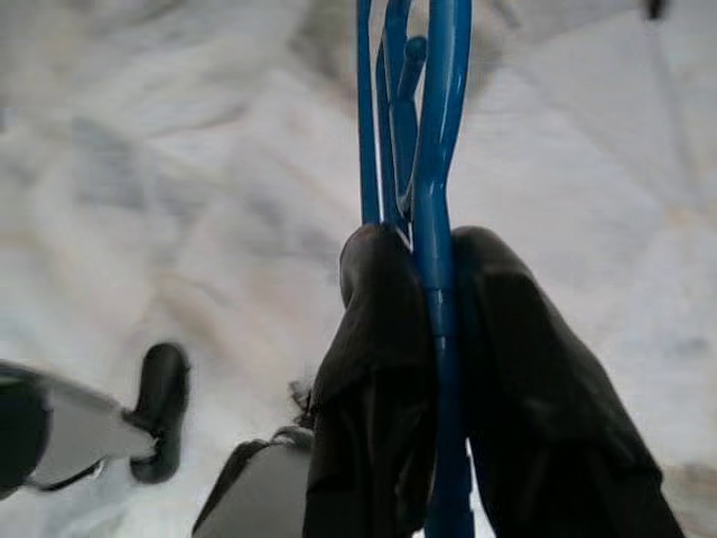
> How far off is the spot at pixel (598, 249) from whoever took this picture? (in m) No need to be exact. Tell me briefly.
Depth: 0.66 m.
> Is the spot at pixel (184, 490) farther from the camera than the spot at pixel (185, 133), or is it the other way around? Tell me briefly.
That's the spot at pixel (185, 133).
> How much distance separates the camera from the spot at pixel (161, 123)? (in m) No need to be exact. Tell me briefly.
Its depth is about 0.78 m.
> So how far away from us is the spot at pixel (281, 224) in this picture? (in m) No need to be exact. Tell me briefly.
Looks like 0.68 m.
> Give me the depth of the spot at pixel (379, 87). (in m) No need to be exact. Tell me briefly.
I'd say 0.15 m.
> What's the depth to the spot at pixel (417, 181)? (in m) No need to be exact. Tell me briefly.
Around 0.08 m.
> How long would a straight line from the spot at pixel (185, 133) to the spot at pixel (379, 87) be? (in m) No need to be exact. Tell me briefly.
Just about 0.71 m.
